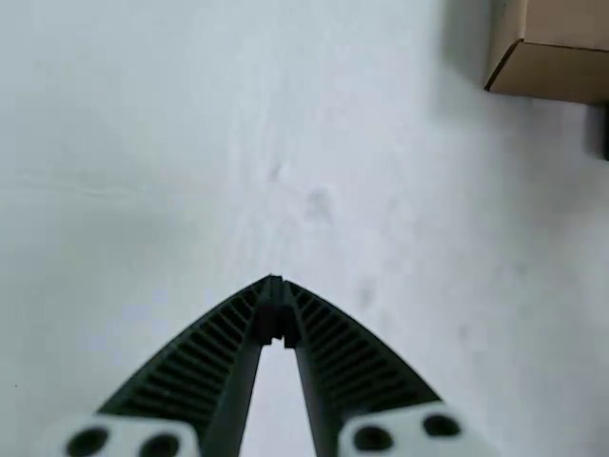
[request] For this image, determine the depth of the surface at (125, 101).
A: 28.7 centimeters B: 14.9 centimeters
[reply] A
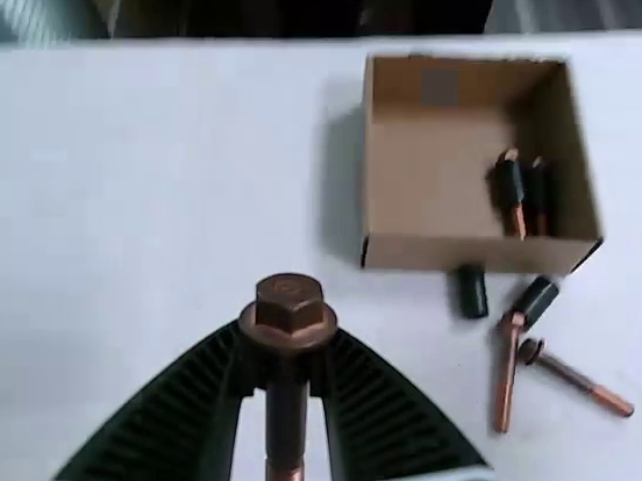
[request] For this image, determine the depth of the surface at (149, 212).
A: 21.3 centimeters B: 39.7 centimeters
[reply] B
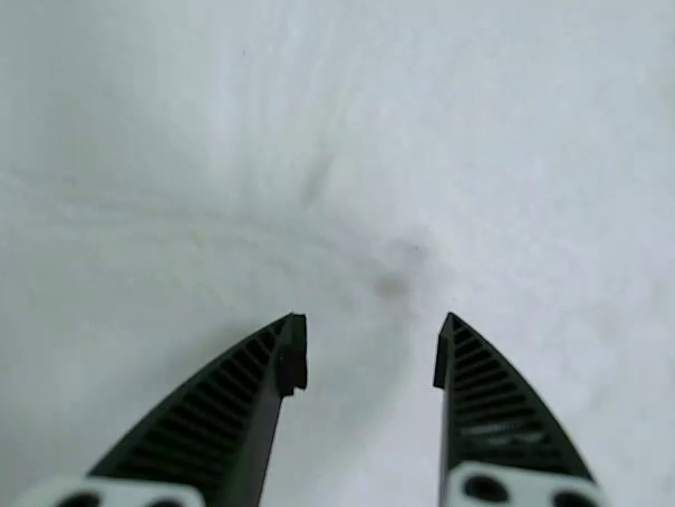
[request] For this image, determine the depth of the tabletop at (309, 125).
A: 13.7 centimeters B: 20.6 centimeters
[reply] A
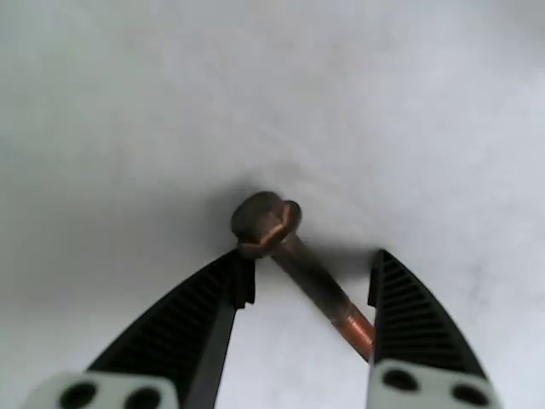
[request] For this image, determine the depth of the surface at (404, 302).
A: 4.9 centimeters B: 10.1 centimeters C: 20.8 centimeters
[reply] B
